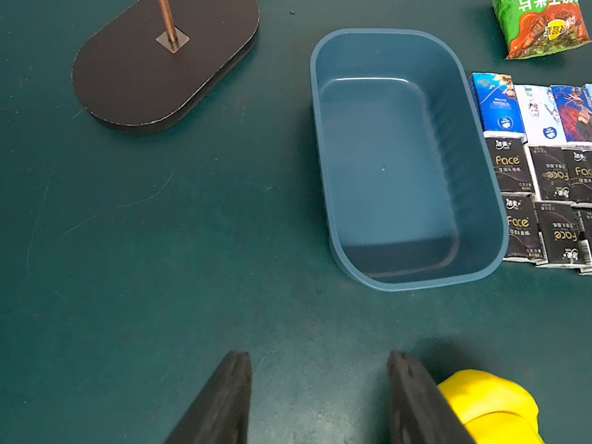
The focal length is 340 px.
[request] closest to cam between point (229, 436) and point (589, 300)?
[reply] point (229, 436)
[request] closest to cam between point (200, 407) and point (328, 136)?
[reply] point (200, 407)
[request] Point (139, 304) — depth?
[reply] 0.313 m
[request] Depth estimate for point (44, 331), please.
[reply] 0.303 m
